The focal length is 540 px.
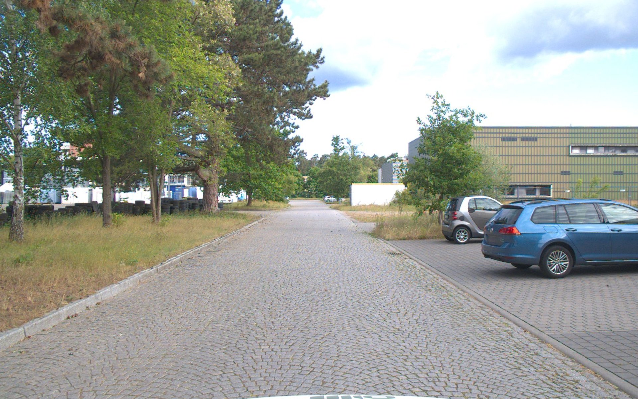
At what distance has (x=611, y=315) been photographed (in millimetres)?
7339

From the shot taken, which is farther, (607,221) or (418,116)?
(418,116)

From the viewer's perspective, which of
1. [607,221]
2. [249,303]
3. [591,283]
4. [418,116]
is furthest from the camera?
[418,116]

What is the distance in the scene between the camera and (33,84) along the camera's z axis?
15122 millimetres

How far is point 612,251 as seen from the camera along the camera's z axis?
10.6m

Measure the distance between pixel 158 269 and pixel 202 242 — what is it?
5.70 m

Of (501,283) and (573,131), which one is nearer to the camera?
(501,283)

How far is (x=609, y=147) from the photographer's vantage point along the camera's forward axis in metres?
77.7

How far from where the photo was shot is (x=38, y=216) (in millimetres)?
20317

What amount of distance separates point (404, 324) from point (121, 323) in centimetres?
356

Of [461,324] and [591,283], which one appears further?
[591,283]

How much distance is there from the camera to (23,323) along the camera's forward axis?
6.40 metres

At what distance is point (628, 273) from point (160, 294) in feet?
29.6

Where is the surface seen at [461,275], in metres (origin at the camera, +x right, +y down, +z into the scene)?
(2.88, 1.59, 11.28)

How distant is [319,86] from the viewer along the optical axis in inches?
1369

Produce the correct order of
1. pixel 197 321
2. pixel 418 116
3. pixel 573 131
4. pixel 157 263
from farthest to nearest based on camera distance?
pixel 573 131 > pixel 418 116 > pixel 157 263 > pixel 197 321

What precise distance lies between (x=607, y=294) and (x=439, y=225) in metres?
11.8

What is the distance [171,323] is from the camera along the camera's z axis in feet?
21.8

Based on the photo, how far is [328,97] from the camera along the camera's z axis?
1374 inches

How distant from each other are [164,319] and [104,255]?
415cm

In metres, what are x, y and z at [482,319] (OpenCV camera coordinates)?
(2.11, 1.56, 7.16)

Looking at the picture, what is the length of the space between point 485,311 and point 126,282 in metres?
6.10

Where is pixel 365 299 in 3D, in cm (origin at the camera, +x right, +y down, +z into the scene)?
(61, 148, 807)
